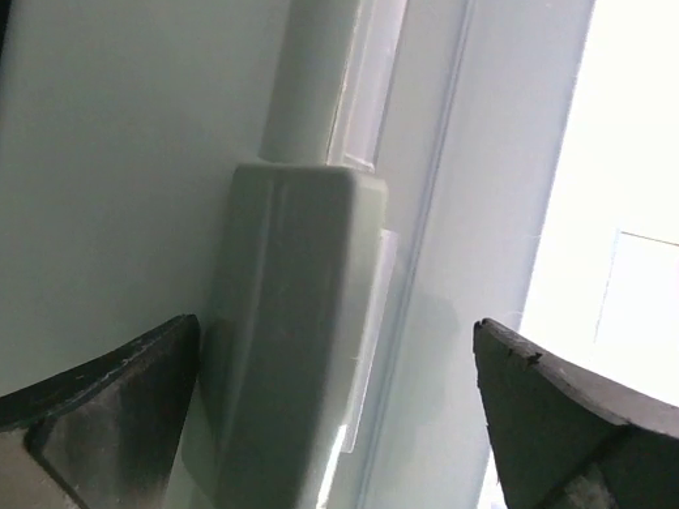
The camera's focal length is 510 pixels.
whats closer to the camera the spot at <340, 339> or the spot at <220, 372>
spot at <340, 339>
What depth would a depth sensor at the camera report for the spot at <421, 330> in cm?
17.5
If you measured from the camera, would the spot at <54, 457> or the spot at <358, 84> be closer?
spot at <54, 457>
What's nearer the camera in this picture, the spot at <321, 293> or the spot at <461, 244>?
spot at <321, 293>
